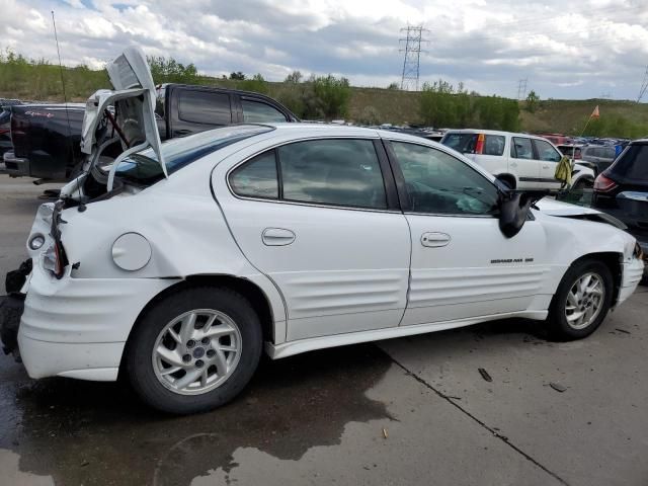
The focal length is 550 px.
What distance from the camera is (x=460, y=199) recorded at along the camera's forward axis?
387 centimetres

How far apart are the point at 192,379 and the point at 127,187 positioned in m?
1.10

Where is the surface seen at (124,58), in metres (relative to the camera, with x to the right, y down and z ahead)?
(-1.09, -1.00, 3.01)

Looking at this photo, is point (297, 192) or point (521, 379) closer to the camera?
point (297, 192)

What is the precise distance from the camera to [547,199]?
16.2ft

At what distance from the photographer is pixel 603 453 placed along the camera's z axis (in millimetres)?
2998

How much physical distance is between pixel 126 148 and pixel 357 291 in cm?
177

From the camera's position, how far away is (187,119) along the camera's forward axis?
328 inches

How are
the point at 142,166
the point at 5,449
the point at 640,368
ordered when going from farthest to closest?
the point at 640,368
the point at 142,166
the point at 5,449

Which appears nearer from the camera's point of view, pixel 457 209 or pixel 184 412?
pixel 184 412

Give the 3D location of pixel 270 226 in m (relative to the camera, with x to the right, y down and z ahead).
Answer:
(-0.29, -0.09, 3.02)

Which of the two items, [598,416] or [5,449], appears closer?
[5,449]

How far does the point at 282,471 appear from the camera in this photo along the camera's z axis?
8.73 feet

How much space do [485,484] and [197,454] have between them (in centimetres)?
141

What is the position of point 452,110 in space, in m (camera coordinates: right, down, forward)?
(14.38, -14.83, 62.12)

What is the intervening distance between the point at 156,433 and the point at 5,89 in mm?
61705

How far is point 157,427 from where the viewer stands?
2.93 metres

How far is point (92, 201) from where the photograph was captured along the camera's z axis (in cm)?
290

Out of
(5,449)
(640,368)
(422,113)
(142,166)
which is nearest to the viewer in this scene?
(5,449)

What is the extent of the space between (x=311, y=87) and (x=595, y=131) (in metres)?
36.5

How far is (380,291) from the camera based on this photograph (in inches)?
135

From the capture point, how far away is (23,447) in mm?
2709

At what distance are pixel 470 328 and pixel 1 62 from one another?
5965 centimetres
